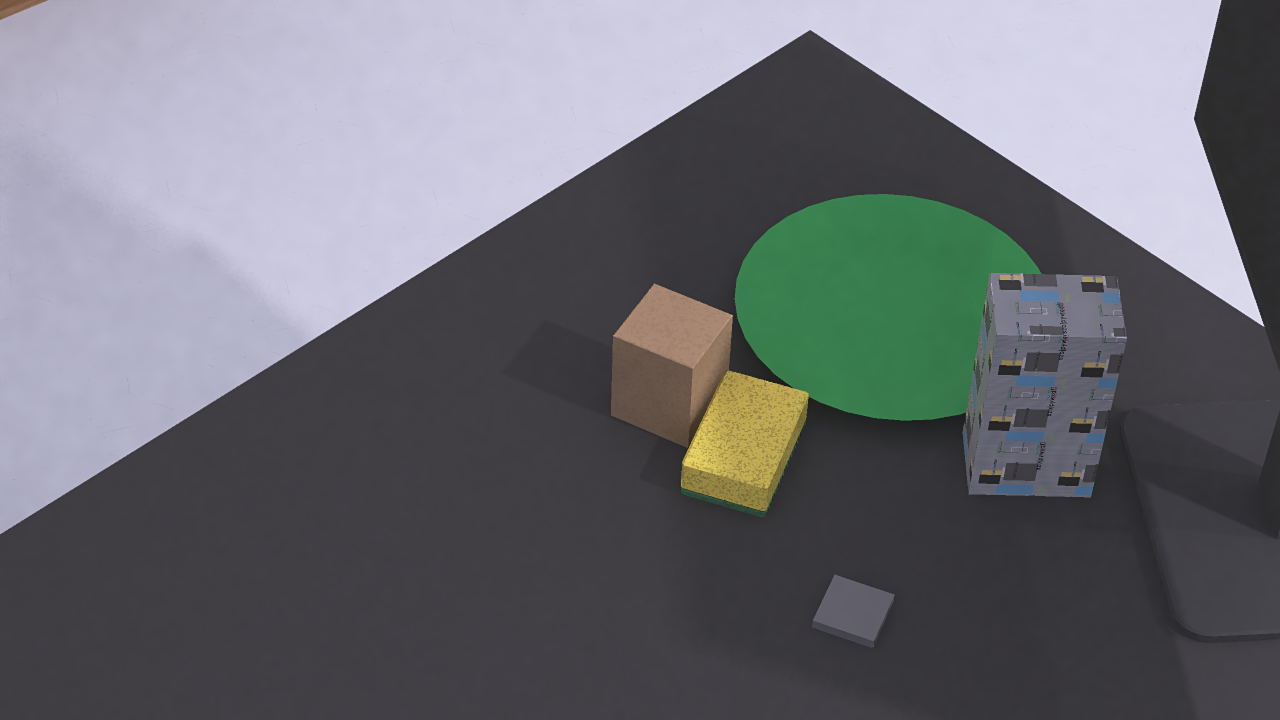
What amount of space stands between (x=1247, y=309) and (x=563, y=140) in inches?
35.35

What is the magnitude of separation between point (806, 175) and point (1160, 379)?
345 millimetres

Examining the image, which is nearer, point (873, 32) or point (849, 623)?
point (849, 623)

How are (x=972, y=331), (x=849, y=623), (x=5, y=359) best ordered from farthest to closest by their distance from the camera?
(x=5, y=359) > (x=972, y=331) > (x=849, y=623)

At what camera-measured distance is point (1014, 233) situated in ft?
7.088

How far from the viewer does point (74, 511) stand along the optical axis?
76.10 inches

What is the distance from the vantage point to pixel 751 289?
2082 millimetres

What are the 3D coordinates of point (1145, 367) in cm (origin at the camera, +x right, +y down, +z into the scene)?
(38.9, 0.6, 206.1)

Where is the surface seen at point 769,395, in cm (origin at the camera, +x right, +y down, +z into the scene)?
(9.6, 2.6, 198.2)

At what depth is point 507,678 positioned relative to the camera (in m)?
1.840

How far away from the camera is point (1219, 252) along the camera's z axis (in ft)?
11.067

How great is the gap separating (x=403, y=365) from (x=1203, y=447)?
60.5 centimetres

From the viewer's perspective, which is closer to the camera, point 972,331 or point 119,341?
point 972,331

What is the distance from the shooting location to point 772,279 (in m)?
2.098

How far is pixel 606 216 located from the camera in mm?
2162

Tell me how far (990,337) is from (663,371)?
0.241m

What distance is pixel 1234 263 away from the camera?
3.360 meters
